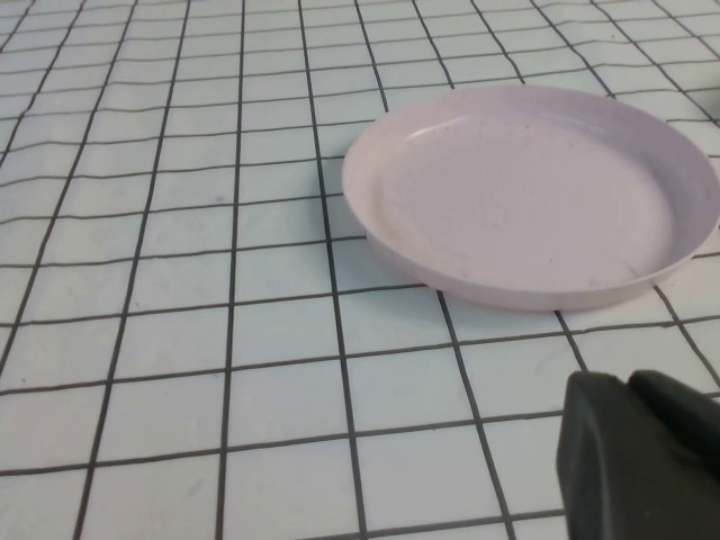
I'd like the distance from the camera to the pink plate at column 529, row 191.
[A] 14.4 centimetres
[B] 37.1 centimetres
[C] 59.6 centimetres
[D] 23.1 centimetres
B
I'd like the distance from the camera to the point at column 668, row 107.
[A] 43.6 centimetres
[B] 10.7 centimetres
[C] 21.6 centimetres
A
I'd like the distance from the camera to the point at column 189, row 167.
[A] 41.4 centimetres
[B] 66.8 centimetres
A
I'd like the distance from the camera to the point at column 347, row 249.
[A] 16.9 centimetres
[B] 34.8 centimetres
B
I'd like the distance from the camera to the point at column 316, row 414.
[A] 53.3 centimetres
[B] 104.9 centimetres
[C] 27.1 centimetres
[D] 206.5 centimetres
C
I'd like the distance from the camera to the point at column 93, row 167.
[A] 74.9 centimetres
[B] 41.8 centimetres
B
